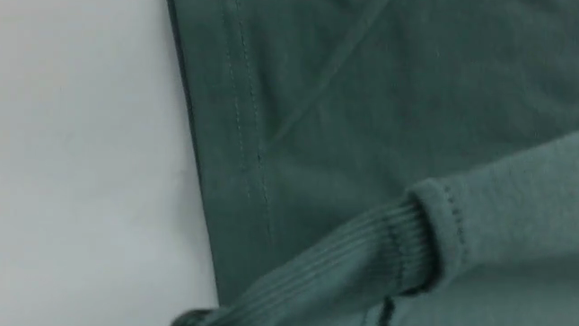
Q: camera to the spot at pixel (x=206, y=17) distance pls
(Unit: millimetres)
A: 276
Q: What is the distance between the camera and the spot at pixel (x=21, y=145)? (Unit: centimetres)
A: 27.3
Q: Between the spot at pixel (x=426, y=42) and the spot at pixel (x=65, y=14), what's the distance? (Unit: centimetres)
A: 12.3
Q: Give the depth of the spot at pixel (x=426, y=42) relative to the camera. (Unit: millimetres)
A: 280
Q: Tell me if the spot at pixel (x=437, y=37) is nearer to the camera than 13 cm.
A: no
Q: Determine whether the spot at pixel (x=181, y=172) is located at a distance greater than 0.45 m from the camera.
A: no
